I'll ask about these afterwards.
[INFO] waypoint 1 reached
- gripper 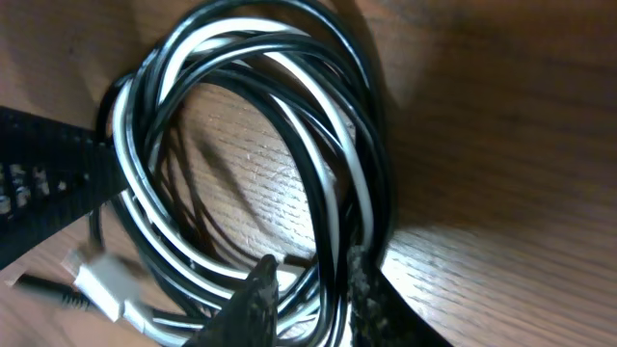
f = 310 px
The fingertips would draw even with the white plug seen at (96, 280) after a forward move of 4.6 centimetres.
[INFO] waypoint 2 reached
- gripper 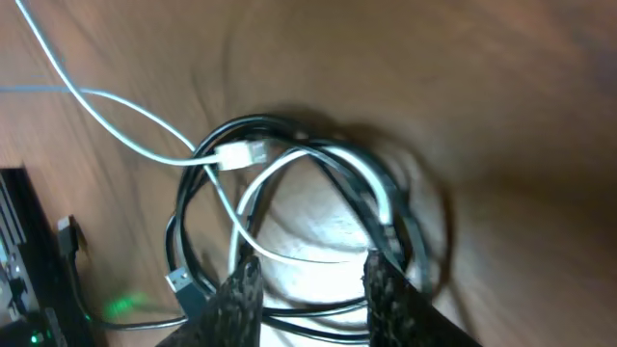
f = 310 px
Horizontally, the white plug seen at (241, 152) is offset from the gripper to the left.
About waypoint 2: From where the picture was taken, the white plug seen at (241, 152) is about 17.2 centimetres away.
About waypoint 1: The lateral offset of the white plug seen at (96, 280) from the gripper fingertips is 10.4 centimetres to the left.
